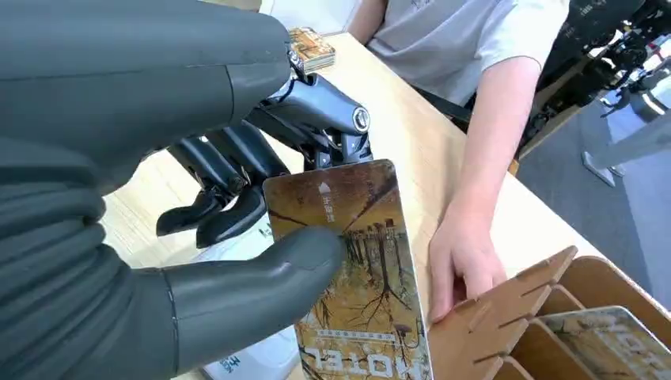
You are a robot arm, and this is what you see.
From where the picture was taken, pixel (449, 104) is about 62.5 cm away.
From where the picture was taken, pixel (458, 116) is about 63.0 cm away.
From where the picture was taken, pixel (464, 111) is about 63.2 cm away.
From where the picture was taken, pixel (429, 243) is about 35.7 cm away.
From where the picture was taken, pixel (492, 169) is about 37.5 cm away.
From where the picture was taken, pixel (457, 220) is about 34.7 cm away.
